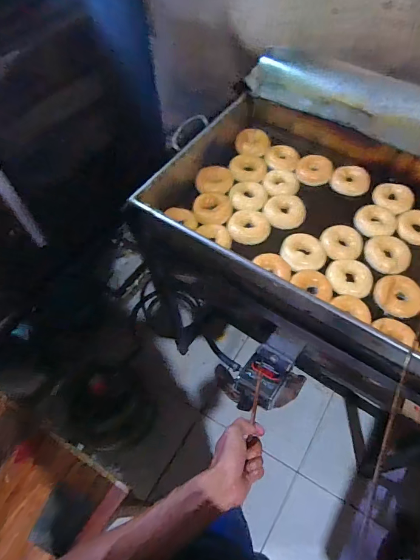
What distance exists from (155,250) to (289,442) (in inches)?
34.46

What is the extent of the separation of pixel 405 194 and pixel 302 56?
1.397ft

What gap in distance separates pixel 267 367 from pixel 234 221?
34.1 centimetres

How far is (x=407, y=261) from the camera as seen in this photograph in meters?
0.780

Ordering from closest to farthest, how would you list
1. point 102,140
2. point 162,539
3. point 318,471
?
point 162,539
point 102,140
point 318,471

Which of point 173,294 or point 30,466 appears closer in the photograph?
point 30,466

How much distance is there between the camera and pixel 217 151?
930 mm

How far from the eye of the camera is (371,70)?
87.7 cm

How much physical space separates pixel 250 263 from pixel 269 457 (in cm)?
89.8

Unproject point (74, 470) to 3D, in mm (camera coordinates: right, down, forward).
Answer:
(-258, 367, 697)

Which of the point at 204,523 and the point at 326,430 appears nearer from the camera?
the point at 204,523

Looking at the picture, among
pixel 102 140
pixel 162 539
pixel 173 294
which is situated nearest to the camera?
pixel 162 539

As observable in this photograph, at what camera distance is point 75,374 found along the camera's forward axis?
1323mm

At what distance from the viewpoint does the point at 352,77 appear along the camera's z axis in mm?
901

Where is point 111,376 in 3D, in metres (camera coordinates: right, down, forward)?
(-0.268, 0.268, 1.009)

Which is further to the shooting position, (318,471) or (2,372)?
(318,471)

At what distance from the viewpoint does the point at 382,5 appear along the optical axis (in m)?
0.773

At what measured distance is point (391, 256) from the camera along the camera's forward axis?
79.4 cm

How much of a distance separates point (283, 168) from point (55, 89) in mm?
544

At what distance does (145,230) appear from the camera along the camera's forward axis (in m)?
1.400

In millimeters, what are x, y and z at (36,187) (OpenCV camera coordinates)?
(-395, -209, 867)

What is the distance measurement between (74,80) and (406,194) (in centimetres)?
79.5

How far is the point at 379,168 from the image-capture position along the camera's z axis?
2.922ft
